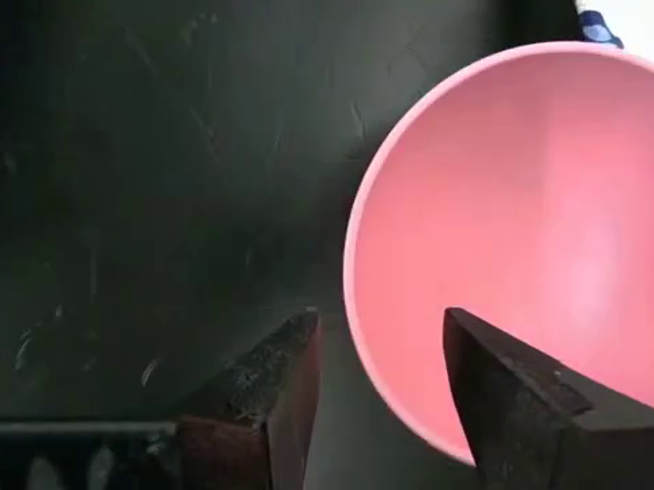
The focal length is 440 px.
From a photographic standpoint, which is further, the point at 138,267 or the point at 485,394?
the point at 138,267

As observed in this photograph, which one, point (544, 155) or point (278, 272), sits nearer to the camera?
point (544, 155)

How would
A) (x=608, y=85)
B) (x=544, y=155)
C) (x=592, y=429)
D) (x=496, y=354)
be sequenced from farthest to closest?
1. (x=544, y=155)
2. (x=608, y=85)
3. (x=496, y=354)
4. (x=592, y=429)

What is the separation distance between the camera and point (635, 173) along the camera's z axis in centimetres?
17.5

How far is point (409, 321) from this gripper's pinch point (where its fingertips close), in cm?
8.0

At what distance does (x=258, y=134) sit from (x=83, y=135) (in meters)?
0.078

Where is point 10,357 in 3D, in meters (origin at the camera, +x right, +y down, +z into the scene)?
(-0.149, 0.053, 0.211)

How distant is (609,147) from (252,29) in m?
0.163

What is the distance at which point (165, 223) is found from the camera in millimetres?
210

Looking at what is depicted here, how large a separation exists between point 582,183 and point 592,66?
2.24 inches

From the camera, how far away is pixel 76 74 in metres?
0.200

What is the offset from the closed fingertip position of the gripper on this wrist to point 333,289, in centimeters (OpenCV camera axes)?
(-1.1, 0.2, 11.0)

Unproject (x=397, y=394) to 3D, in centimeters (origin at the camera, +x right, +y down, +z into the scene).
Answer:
(2.5, 5.3, 15.4)

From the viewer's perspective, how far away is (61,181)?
0.204 m

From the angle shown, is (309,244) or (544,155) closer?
(544,155)

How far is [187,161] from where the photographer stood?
207 millimetres

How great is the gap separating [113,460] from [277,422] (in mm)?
30

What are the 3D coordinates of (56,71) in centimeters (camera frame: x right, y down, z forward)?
(-12.0, -7.7, 19.9)

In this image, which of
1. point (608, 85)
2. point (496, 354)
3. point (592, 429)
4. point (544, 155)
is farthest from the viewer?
point (544, 155)

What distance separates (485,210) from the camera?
0.666 ft

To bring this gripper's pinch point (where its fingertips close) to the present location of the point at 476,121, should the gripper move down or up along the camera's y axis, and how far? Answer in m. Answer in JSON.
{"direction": "up", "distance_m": 0.068}

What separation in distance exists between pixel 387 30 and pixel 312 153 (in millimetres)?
68

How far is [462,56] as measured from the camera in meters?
0.212

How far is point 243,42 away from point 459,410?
0.182m

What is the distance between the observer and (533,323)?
20.3 cm

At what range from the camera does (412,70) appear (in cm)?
21.1

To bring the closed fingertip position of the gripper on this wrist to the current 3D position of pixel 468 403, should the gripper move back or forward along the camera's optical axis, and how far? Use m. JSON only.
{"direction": "back", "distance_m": 0.022}
